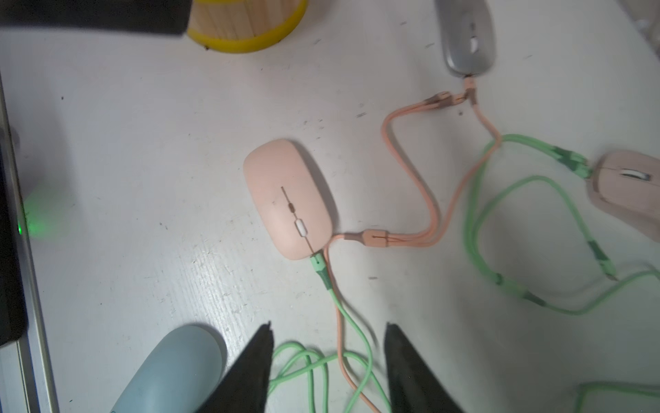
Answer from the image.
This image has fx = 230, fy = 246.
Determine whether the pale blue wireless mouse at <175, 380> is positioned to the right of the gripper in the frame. No.
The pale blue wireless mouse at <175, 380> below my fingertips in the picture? Yes.
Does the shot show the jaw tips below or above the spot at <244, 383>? Above.
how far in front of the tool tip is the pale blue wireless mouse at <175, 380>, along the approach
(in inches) About 1.4 in.
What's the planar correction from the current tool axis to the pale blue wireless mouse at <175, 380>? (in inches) 4.6 in to the left, then 3.9 in down.
